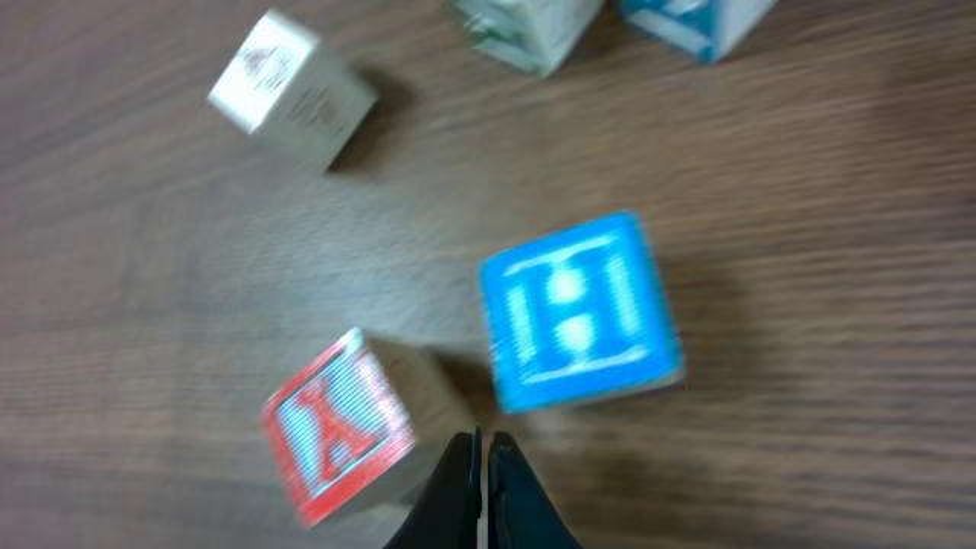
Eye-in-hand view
Range to the cube at (584,336)? -> 3.4 inches.
I'm about to grab the cube at (584,336). How wide is it? -> 1.2 inches.
